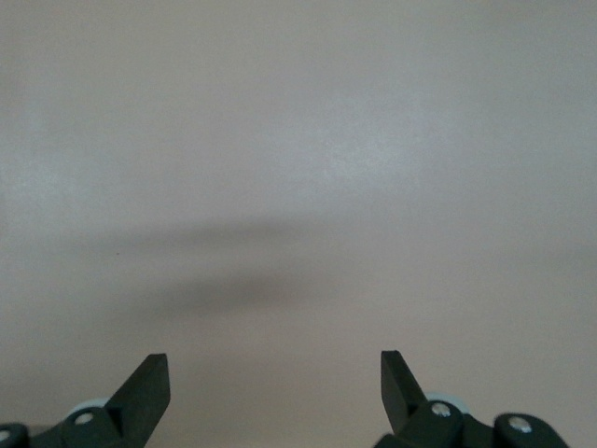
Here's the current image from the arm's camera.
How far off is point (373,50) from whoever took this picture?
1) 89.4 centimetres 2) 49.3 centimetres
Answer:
2
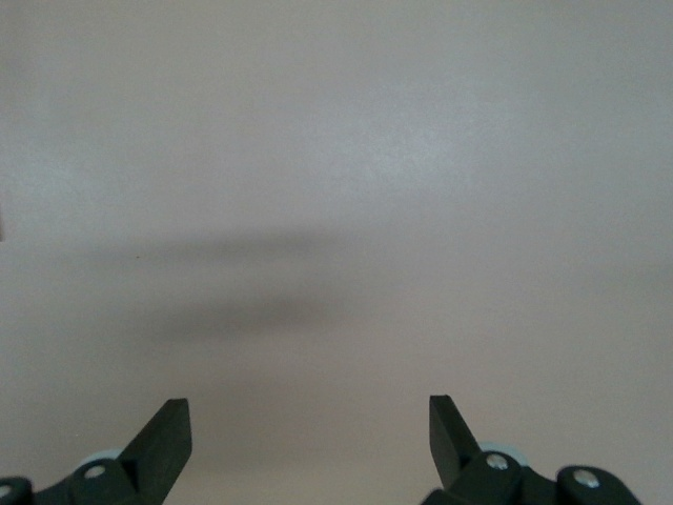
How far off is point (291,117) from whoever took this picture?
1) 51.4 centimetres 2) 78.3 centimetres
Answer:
1
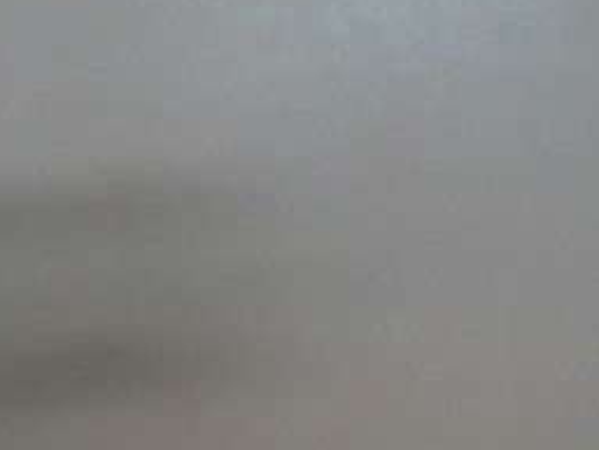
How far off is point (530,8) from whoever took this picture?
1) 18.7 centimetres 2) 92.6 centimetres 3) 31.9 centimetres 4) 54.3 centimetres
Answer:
4
